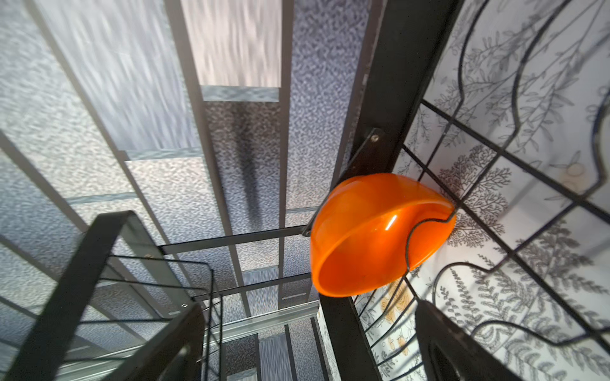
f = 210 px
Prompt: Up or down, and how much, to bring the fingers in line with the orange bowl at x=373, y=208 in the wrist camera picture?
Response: Up 2.3 cm

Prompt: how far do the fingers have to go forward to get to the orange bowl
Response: About 4.7 cm

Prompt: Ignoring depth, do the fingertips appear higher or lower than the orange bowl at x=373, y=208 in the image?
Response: Lower

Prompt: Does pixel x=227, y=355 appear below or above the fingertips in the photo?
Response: Below

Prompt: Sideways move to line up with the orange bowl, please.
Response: Right 3.8 cm

